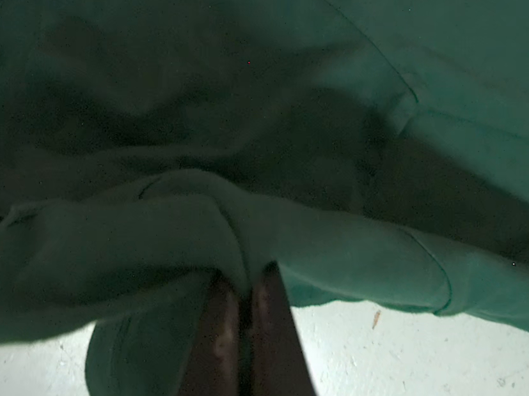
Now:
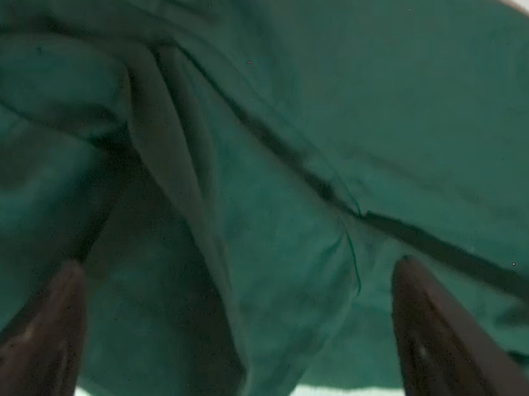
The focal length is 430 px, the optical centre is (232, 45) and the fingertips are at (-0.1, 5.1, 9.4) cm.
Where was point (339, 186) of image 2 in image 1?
[394, 75]
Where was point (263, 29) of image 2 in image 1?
out of view
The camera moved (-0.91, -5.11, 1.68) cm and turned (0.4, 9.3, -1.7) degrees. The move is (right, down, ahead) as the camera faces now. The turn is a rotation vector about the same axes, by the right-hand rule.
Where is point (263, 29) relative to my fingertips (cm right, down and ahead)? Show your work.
In image 1: out of view, so can't triangulate
Depth ≈ 20.7 cm
Right of the camera = (x - centre x) · depth / focal length = (263 - 232) · 20.7 / 430 = 1.5 cm
Down from the camera = (y - centre y) · depth / focal length = (29 - 45) · 20.7 / 430 = -0.8 cm
From the fingertips = (right, down, depth) - fingertips = (1.5, -0.8, 20.7) - (-0.1, 5.1, 9.4) = (1.6, -5.9, 11.3) cm
Would closing now pinch that exact spot? no
